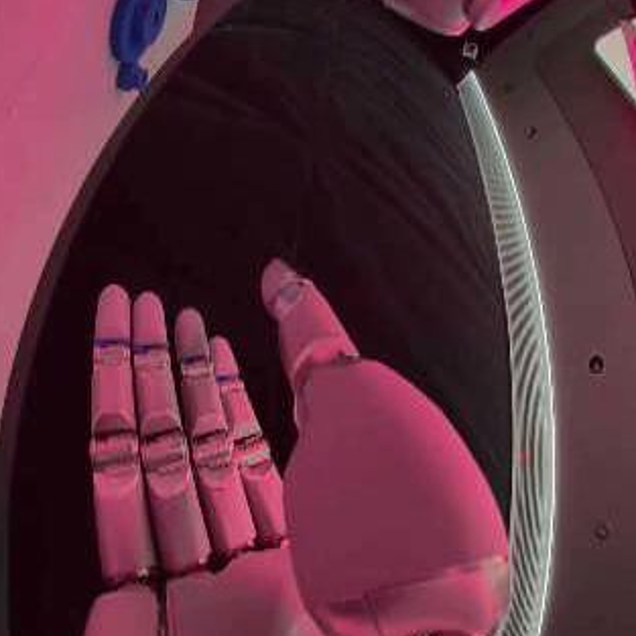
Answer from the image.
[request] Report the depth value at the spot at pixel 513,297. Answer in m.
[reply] 1.29m
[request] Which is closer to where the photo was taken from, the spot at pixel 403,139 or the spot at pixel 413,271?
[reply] the spot at pixel 413,271
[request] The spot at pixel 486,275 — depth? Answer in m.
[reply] 1.31m
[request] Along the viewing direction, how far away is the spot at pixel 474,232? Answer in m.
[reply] 1.36m
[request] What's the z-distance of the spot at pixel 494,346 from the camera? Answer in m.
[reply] 1.15m
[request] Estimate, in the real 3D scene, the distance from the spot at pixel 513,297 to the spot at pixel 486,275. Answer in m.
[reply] 0.19m
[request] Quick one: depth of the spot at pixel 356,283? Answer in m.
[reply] 0.79m
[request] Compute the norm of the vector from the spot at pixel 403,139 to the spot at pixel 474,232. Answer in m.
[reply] 0.55m
